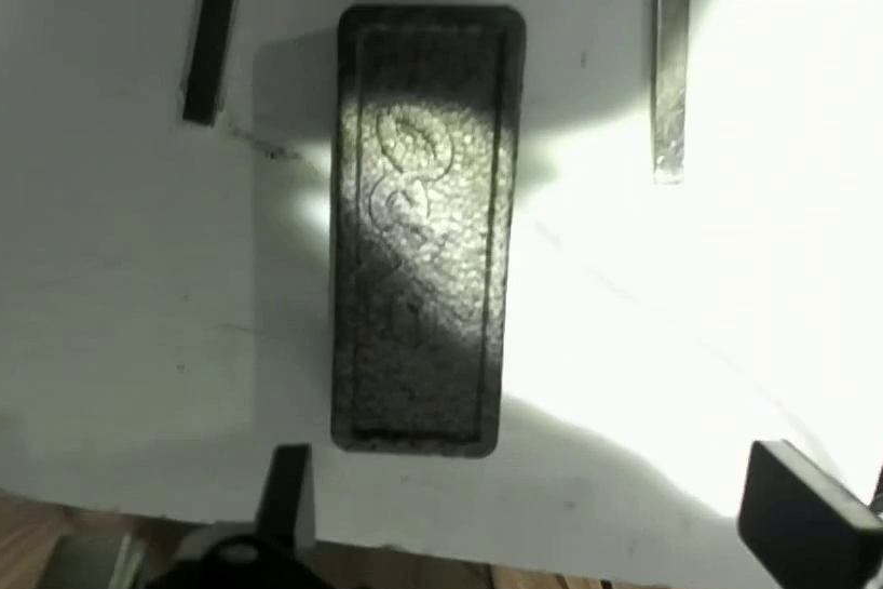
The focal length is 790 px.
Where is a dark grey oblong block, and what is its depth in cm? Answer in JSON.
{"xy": [431, 61], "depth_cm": 21.0}
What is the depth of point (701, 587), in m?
0.261
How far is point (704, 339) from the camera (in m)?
0.246
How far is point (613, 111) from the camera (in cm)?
23.4
